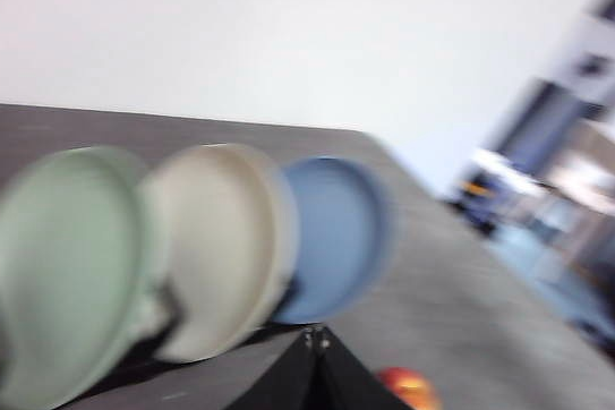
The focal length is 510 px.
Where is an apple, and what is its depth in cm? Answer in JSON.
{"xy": [407, 384], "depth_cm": 54.2}
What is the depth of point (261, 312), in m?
0.449
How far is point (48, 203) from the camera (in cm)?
43.5
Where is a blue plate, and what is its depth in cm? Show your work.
Location: (344, 212)
Opposite edges: (329, 316), (341, 159)
Size in pixels = √((341 − 329)² + (316 − 159)²) = 157 px
Real size ≈ 18.9 cm
Distance = focal length × real size ÷ size in pixels = 510 × 18.9 ÷ 157 = 61.4 cm
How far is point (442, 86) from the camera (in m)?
1.254
